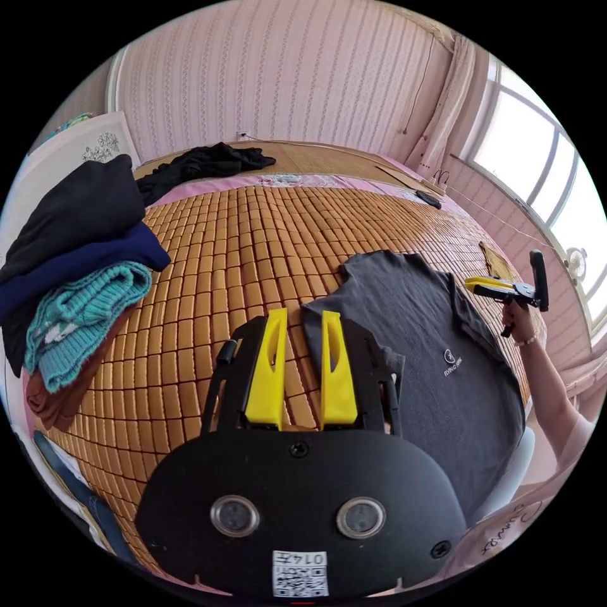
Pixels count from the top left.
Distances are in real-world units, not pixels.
d(the spot at (378, 210), the spot at (159, 259)): 531 mm.
far object the spot at (276, 256) vs the spot at (425, 399): The spot at (276, 256).
measured depth of the spot at (246, 391): 67 mm.
the spot at (215, 346) to the spot at (425, 399) straight line: 275 mm.
